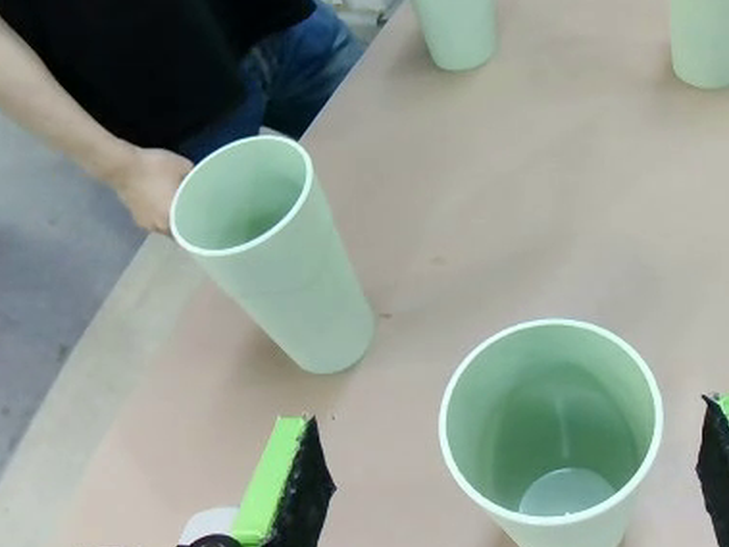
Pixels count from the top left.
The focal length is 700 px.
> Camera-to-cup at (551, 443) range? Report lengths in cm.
The camera is 36.8 cm from the cup at (551, 443).
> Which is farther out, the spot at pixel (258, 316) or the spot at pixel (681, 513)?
I'd go with the spot at pixel (258, 316).
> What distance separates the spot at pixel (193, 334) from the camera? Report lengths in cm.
About 55.9 cm from the camera.
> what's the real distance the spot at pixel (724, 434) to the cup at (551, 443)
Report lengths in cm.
Close to 26.4 cm.
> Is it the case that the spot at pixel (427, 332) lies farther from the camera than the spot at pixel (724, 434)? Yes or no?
yes
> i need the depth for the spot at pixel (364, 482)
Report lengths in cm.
The camera is 44.3 cm from the spot at pixel (364, 482).
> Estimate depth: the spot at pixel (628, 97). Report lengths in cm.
I'd say 56.6 cm.
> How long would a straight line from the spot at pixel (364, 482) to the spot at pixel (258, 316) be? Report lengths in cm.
Best guess: 12.7 cm.
